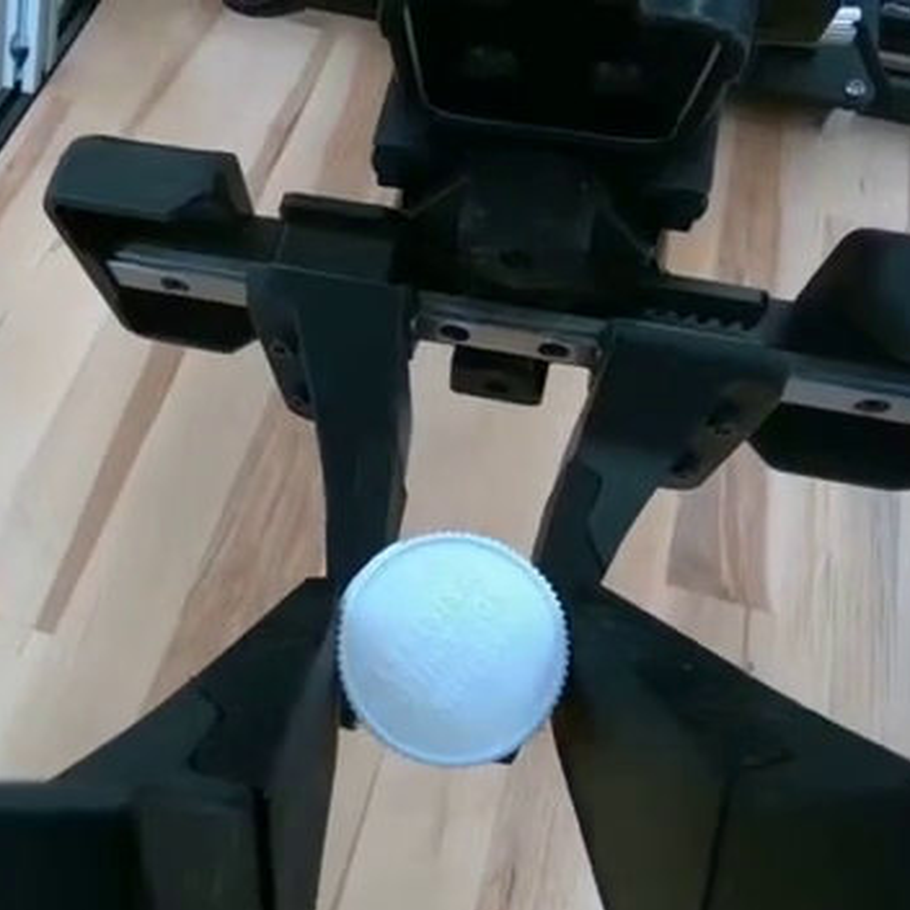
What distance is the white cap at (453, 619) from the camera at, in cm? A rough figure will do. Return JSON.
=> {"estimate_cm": 9}
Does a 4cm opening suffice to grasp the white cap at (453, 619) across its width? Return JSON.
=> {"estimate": true}
